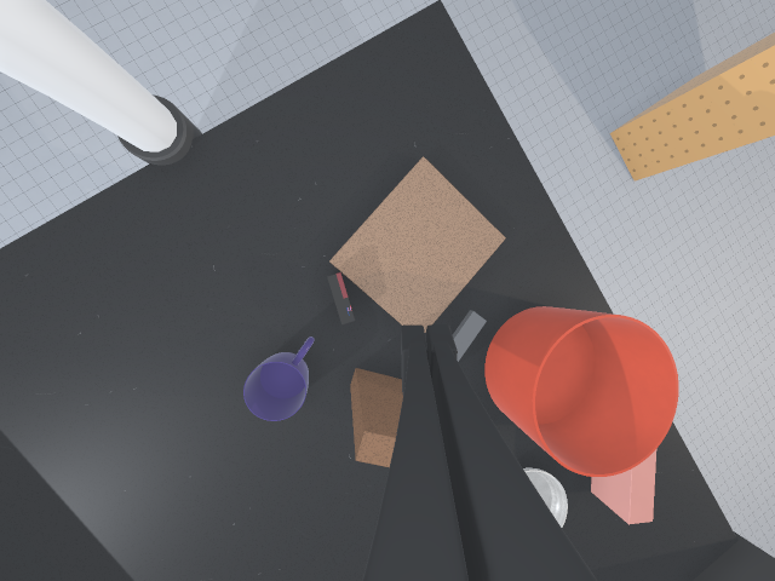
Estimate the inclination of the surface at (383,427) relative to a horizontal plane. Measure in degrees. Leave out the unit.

90

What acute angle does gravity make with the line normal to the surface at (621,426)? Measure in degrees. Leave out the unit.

89

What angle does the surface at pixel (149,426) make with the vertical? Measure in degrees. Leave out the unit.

90

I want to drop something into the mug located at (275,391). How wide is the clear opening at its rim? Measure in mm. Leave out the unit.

80

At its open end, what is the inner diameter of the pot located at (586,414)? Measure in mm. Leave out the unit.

213

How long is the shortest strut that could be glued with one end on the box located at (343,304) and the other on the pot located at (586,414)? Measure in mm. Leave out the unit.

238

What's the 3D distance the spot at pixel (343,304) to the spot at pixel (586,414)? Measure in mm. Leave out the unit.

464

